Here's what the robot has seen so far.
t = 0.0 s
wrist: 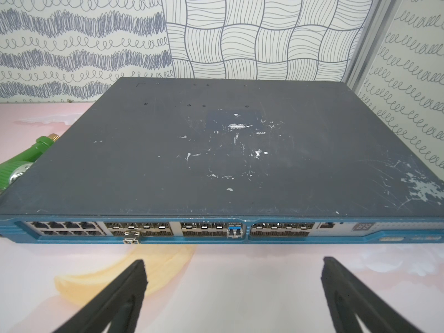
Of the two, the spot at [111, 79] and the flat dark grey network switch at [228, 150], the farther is the spot at [111, 79].
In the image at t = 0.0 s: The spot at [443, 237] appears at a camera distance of 18 cm.
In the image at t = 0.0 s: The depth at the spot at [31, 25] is 34 cm.
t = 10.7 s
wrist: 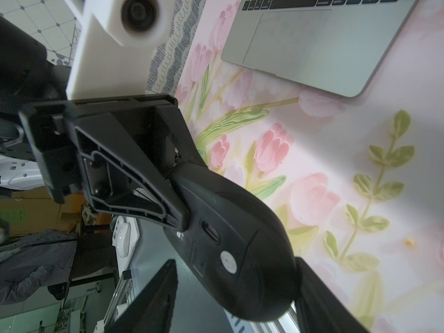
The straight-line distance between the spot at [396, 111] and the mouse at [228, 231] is 21 cm.
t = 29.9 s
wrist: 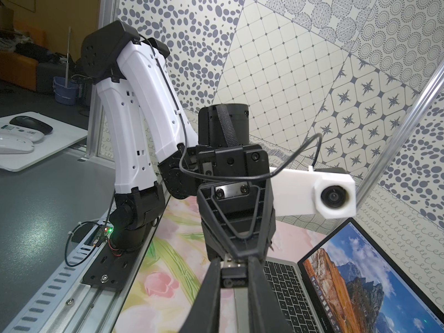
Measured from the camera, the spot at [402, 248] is 57 cm away.
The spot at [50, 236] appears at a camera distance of 40 cm.
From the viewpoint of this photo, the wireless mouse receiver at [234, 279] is 9 cm away.
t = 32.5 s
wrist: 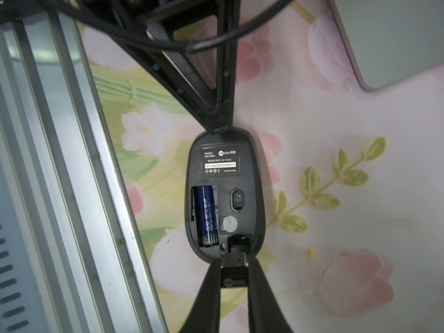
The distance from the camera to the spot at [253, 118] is 16 cm.
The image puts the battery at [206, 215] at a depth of 14 cm.
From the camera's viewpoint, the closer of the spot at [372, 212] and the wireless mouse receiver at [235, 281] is the wireless mouse receiver at [235, 281].
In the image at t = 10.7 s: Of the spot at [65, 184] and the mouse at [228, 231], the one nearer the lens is the mouse at [228, 231].
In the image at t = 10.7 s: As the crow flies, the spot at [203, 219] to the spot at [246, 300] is 4 cm.
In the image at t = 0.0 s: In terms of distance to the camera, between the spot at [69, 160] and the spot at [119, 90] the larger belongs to the spot at [119, 90].
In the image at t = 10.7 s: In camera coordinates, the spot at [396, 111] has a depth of 17 cm.
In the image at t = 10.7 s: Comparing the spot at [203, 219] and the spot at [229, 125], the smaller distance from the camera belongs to the spot at [203, 219].
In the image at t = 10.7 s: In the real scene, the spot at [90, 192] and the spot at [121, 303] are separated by 79 cm, point to point.
